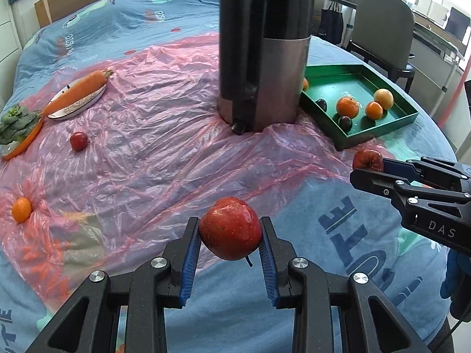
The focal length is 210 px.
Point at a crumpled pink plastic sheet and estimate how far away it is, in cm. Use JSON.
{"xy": [158, 150], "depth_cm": 29.9}
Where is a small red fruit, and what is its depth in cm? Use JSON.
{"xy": [79, 140], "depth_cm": 29.7}
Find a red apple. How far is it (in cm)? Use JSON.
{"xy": [230, 232], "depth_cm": 9.7}
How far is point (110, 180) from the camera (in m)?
0.268
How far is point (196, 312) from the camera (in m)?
0.169
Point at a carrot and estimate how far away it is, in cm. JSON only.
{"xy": [77, 92], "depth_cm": 38.3}
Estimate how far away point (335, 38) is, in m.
1.418
